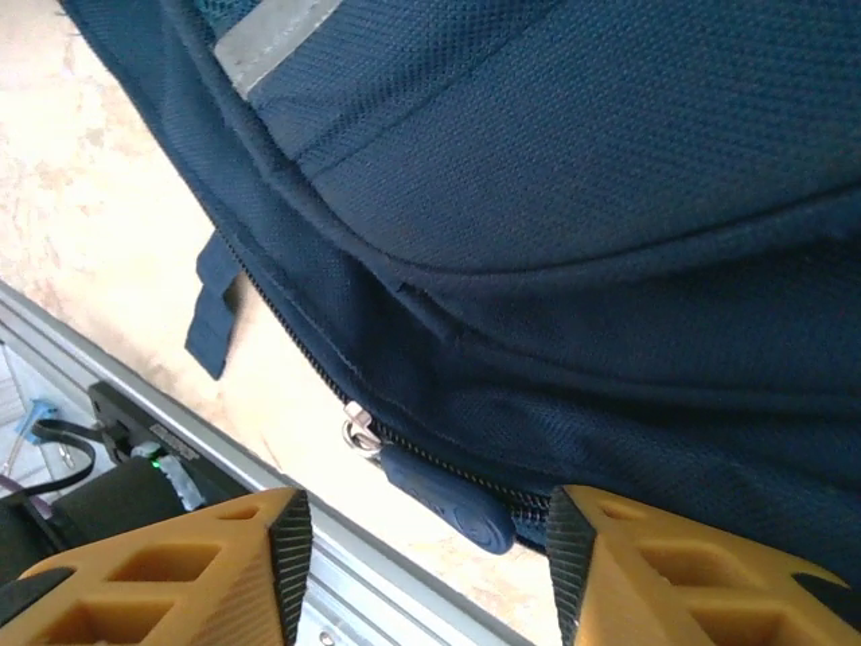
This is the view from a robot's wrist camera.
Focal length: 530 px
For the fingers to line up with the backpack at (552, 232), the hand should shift 15 millimeters right.
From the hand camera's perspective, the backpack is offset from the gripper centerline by 53 millimeters up.
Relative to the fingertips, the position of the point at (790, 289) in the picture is higher.
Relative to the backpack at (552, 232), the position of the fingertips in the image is lower.
